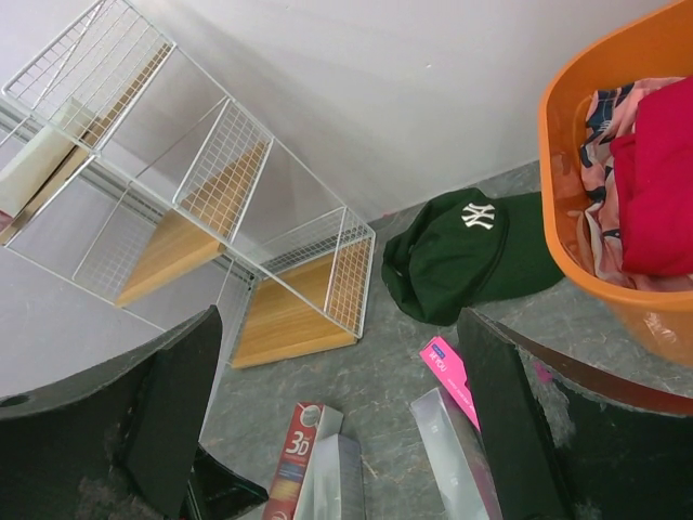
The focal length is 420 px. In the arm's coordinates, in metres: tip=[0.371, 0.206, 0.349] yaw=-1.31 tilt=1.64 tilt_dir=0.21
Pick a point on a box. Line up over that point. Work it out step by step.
Box: at (338, 476)
Spot straight below the gripper: (612, 519)
Error right in the image ≈ -0.242 m
Error up in the image ≈ 0.070 m
Image right, in the arm's axes = (cos(yaw), sin(yaw)) = (cos(-1.31), sin(-1.31)) = (0.258, -0.966)
Image up, in the arm's axes = (-sin(yaw), cos(yaw)) = (0.966, 0.258)
Move = error right × image right + error up × image up = -0.242 × (0.258, -0.966) + 0.070 × (0.966, 0.258) = (0.005, 0.252) m
Target = tip + move = (0.371, 0.206) + (0.005, 0.252) = (0.376, 0.458) m
Distance to move = √(0.005² + 0.252²) = 0.252 m
Lined up to begin with (within 0.02 m)? 0.252 ≥ 0.02, so no
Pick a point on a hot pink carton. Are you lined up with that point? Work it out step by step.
Hot pink carton: at (439, 354)
Spot straight below the gripper: (612, 519)
Error right in the image ≈ -0.098 m
Error up in the image ≈ 0.167 m
Image right, in the arm's axes = (cos(yaw), sin(yaw)) = (cos(-1.31), sin(-1.31)) = (0.258, -0.966)
Image up, in the arm's axes = (-sin(yaw), cos(yaw)) = (0.966, 0.258)
Move = error right × image right + error up × image up = -0.098 × (0.258, -0.966) + 0.167 × (0.966, 0.258) = (0.136, 0.138) m
Target = tip + move = (0.371, 0.206) + (0.136, 0.138) = (0.507, 0.344) m
Distance to move = √(0.136² + 0.138²) = 0.194 m
Lined up (within 0.02 m)? 0.194 ≥ 0.02, so no
